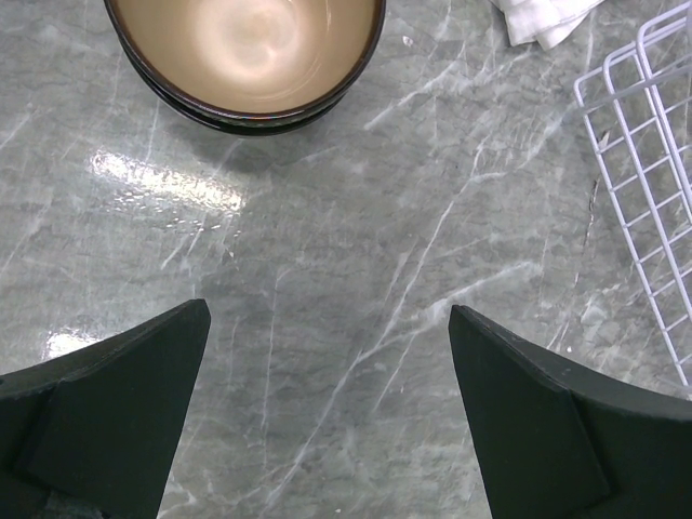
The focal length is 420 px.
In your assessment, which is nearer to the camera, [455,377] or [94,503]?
[94,503]

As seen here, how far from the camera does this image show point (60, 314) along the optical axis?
0.742ft

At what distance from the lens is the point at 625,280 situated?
1.116 feet

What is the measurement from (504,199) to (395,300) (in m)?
0.109

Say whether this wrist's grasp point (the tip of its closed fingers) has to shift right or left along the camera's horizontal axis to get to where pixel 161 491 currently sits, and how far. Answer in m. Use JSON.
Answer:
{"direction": "left", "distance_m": 0.043}

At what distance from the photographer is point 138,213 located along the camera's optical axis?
0.235 metres

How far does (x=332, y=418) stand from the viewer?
0.274 m

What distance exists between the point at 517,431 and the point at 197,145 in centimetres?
22.0

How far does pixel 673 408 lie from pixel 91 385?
10.1 cm

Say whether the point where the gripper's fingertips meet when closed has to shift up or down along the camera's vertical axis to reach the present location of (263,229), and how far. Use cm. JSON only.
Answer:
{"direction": "up", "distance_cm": 3.7}

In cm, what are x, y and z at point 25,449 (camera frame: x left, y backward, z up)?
(5.0, -6.6, -2.9)

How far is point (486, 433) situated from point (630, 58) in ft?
1.173

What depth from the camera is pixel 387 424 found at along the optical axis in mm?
285

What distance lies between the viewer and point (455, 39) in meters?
0.287

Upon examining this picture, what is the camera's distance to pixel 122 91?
23.0cm

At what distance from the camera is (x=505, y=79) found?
29.9cm

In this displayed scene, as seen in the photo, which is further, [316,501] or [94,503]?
[316,501]

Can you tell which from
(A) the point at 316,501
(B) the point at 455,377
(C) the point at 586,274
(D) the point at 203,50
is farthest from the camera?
(C) the point at 586,274

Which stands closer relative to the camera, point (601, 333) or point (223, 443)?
point (223, 443)

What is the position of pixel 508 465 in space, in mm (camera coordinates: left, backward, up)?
(-37, -96, -46)

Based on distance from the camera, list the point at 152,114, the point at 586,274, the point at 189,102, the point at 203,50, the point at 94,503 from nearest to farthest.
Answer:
1. the point at 94,503
2. the point at 189,102
3. the point at 203,50
4. the point at 152,114
5. the point at 586,274

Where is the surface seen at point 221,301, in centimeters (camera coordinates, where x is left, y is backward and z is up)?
(7.3, -25.0, -2.3)

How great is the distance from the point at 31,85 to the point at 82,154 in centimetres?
4.1

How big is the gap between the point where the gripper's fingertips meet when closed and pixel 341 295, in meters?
0.122

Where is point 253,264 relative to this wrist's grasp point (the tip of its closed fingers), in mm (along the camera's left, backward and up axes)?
(49, -105, 16)

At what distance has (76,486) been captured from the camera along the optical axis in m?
0.079

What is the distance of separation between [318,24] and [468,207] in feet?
0.503
